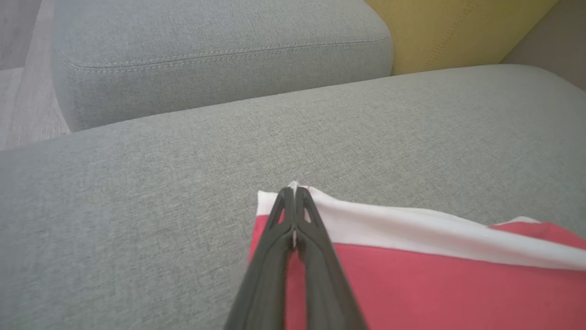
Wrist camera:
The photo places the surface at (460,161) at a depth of seven inches.
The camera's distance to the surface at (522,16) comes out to sixteen inches.
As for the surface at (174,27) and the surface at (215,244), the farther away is the surface at (174,27).
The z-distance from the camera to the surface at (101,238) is four inches.
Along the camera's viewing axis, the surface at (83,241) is four inches out.
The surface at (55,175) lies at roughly five inches from the camera.
